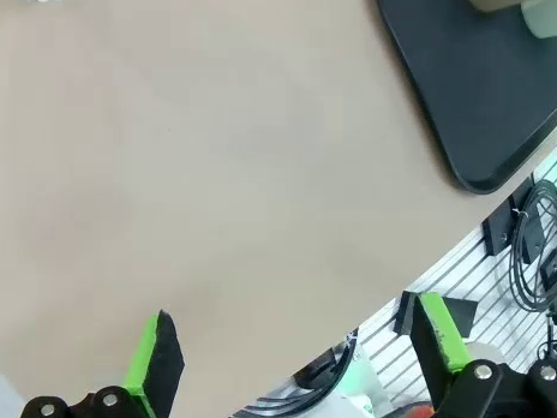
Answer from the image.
Does the gap between the lens and point (354, 143) exceed 200 millimeters?
1) No
2) Yes
Answer:
2
Which one's nearer, point (160, 275) or point (497, 59)?
1) point (497, 59)
2) point (160, 275)
Answer:
2
How far into the scene is point (36, 383), counting from the camera?
1) 274 millimeters
2) 59 millimeters
3) 27 millimeters
4) 127 millimeters
Answer:
1
From this vantage point, how far off is point (10, 299)?
1) 266 millimeters
2) 156 millimeters
Answer:
1
What distance is point (237, 71) from the camera at?
1) 151 millimeters
2) 321 millimeters
3) 33 millimeters
4) 71 millimeters
Answer:
2
